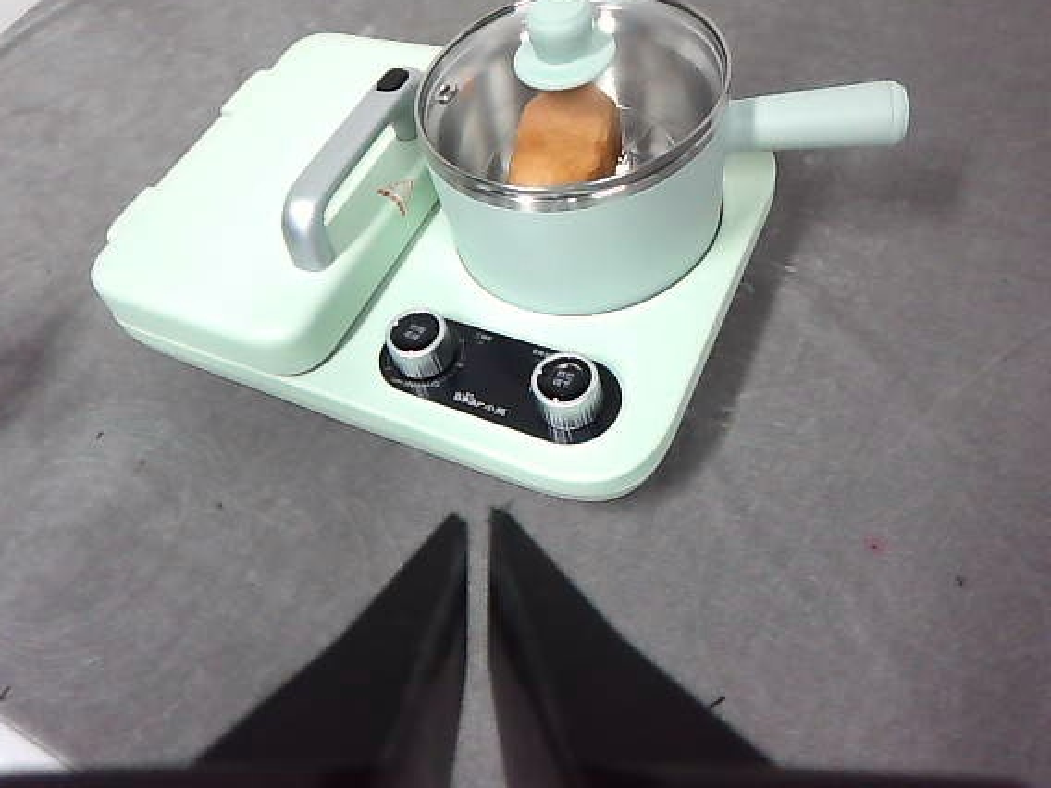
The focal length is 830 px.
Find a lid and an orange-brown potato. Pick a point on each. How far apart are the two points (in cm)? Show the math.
Lid: pixel (654, 56), depth ≈ 43.3 cm
Orange-brown potato: pixel (567, 132), depth ≈ 40.7 cm
Offset in the image plane ≈ 6.6 cm
Depth offset = 43.3 - 40.7 = 2.6 cm
Straight-line distance = √(offset in the image plane² + depth offset²) = √(6.6² + 2.6²) = 7.1 cm
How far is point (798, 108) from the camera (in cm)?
40.7
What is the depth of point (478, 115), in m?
0.442
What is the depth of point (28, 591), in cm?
47.4
